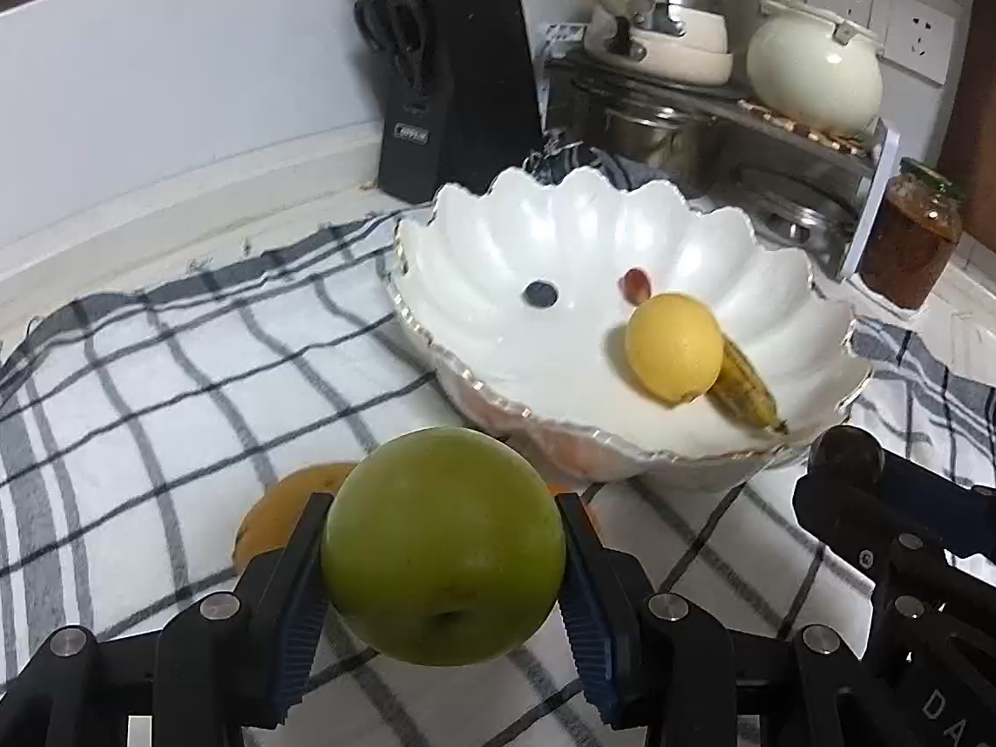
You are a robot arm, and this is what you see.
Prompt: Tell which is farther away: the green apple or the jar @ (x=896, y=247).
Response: The jar.

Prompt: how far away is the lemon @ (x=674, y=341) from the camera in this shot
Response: 262 millimeters.

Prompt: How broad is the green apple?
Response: 44 millimeters.

